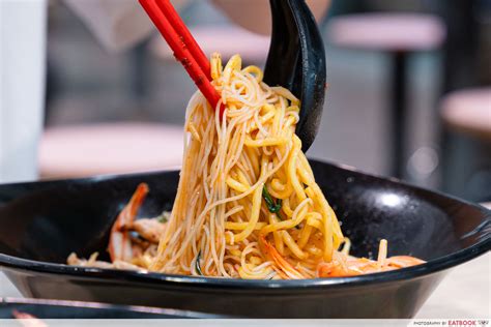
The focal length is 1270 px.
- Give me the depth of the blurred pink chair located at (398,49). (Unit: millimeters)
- 3250 millimeters
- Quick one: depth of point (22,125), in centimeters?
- 183.1 centimeters
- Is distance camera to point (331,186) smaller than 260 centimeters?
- Yep
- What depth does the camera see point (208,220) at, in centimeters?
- 136.8 centimeters
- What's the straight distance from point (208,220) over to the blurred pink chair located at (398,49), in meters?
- 1.963 meters
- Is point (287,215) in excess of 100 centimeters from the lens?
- Yep
